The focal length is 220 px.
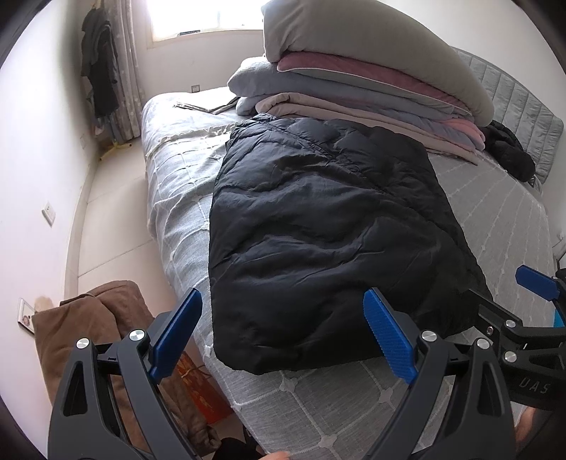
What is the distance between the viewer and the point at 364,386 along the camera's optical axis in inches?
6.02

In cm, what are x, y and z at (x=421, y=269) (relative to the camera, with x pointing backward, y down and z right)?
(-13.5, 2.8, 10.3)

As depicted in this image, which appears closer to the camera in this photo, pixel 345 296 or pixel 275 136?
pixel 345 296

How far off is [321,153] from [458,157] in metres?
0.736

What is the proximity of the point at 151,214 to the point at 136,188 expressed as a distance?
89.9cm

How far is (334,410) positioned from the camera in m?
0.138

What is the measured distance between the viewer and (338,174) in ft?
0.625

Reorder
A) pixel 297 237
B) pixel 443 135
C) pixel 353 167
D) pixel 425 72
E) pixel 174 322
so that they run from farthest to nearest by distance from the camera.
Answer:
pixel 443 135 > pixel 425 72 > pixel 353 167 > pixel 297 237 > pixel 174 322

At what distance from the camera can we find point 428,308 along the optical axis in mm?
125

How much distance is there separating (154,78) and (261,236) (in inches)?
80.67

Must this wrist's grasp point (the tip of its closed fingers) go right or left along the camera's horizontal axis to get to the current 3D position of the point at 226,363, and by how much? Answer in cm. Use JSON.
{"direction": "left", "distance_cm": 3.9}

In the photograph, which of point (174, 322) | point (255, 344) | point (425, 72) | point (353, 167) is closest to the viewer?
point (174, 322)

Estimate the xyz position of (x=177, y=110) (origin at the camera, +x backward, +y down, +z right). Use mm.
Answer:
(-649, -443, -382)

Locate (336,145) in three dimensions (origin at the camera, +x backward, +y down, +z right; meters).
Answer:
(-0.224, -0.095, 0.062)

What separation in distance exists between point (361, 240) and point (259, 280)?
7.6 cm

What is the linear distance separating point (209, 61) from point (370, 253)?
2213mm

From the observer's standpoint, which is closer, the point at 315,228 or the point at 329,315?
the point at 329,315

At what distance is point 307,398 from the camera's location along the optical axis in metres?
0.147

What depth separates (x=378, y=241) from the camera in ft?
0.480

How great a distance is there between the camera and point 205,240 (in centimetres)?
25.5

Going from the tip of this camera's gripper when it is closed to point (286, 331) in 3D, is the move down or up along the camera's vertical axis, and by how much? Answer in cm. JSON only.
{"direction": "down", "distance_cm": 2.5}

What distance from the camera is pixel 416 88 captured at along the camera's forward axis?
0.445 metres

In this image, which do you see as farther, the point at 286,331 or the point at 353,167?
the point at 353,167

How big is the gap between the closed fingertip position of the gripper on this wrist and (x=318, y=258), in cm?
3.1

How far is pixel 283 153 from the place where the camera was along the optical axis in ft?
0.674

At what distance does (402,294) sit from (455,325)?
7.1 cm

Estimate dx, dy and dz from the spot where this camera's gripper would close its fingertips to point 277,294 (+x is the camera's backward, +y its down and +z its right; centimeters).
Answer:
(0.0, 0.4, -0.2)
